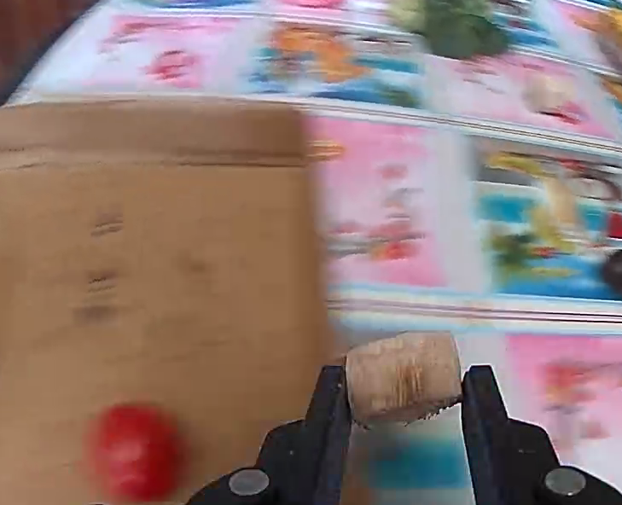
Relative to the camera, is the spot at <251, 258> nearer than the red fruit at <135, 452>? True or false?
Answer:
False
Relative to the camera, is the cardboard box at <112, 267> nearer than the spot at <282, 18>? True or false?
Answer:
True
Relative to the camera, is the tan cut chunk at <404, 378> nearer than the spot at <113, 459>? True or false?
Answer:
True
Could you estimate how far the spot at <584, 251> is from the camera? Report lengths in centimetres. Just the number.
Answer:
25.6
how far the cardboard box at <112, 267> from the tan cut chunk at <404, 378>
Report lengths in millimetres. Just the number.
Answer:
158
